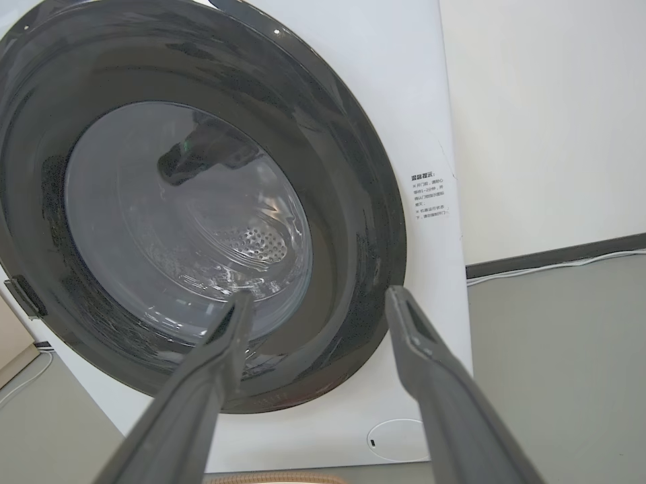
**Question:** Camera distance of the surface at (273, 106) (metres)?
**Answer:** 0.290 metres.

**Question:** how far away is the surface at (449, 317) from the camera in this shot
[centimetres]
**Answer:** 38.7 centimetres.

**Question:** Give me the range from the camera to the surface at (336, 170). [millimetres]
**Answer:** 302 millimetres.

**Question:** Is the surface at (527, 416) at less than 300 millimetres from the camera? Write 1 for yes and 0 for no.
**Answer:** 0

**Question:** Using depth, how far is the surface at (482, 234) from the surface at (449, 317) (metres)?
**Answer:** 0.646 metres.

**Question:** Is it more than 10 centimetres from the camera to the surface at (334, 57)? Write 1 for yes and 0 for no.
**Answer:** 1

